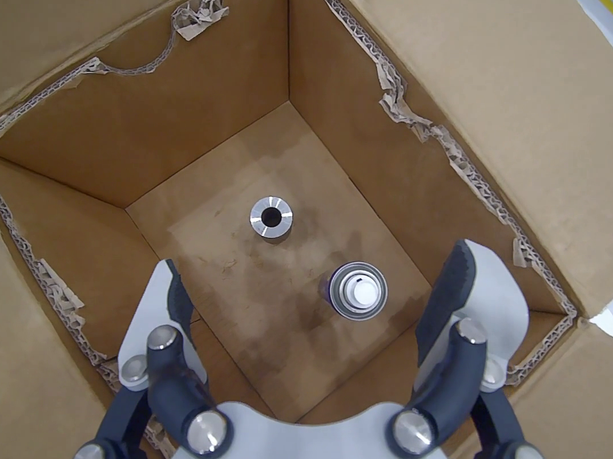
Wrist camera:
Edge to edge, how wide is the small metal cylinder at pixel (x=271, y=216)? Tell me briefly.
The small metal cylinder at pixel (x=271, y=216) measures 42mm across.
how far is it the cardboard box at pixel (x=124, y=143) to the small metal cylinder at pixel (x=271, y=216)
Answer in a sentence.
The Euclidean distance from the cardboard box at pixel (x=124, y=143) to the small metal cylinder at pixel (x=271, y=216) measures 133mm.
